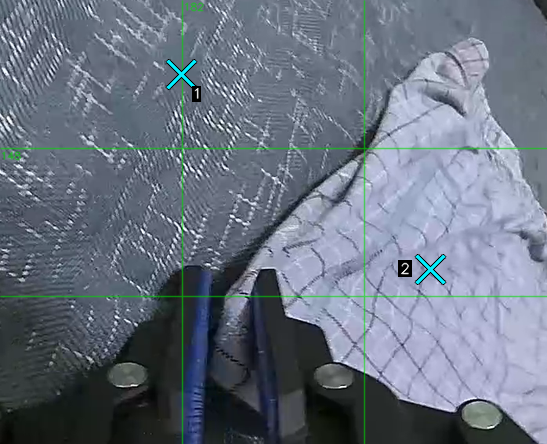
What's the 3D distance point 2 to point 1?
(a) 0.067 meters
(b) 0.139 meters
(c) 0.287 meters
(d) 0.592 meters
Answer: b
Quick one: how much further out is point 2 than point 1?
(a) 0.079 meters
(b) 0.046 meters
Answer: a
